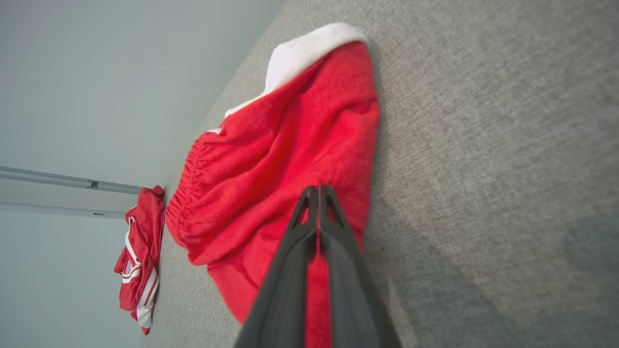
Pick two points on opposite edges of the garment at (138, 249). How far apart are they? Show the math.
True size ≈ 21.2 cm
Edges: (133, 317), (144, 188)
Size in the image = √((144 - 133)² + (317 - 188)²) = 129 px
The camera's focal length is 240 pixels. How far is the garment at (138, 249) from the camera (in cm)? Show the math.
Depth = focal length × true size / size in the image = 240 × 21.2 / 129 = 39.4 cm
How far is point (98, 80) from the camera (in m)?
0.535
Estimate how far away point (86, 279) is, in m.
0.690
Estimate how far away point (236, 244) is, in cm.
14.6
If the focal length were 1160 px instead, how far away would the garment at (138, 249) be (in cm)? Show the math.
Depth = focal length × true size / size in the image = 1160 × 21.2 / 129 = 190.6 cm
